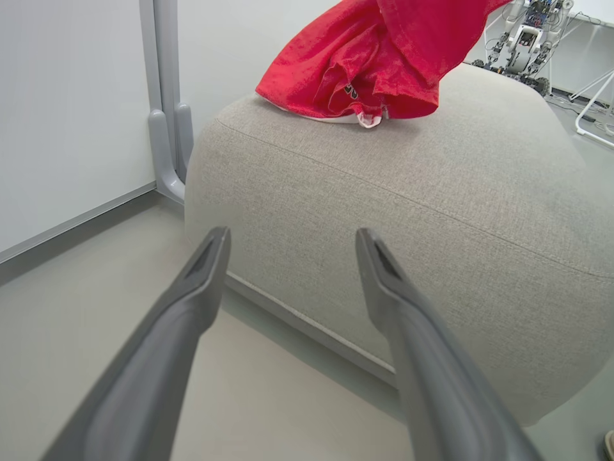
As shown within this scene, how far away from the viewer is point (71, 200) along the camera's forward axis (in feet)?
1.711

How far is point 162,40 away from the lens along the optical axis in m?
0.547

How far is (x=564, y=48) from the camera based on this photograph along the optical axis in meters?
2.785

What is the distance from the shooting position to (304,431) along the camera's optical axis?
43.5cm

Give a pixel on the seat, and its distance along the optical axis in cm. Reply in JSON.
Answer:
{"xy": [417, 211], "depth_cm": 32.5}

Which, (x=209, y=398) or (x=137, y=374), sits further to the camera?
(x=209, y=398)

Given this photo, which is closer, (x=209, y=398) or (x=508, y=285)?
(x=508, y=285)

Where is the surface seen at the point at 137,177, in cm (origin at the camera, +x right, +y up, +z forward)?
(-36.1, 11.5, 63.2)

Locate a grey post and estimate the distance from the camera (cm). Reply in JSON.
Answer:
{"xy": [168, 97], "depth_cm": 61.4}

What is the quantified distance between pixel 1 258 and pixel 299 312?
490 mm

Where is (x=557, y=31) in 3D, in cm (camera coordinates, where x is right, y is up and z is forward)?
(192.8, 153.1, 237.0)

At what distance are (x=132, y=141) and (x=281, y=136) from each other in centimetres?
38.1

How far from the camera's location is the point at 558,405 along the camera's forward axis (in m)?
0.352

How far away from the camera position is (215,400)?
439 mm

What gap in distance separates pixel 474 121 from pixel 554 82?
3.466 meters

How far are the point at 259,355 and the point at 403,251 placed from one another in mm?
307

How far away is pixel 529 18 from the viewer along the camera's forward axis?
2362 millimetres

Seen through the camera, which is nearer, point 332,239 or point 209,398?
point 332,239

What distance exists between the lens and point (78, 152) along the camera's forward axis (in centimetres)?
49.7
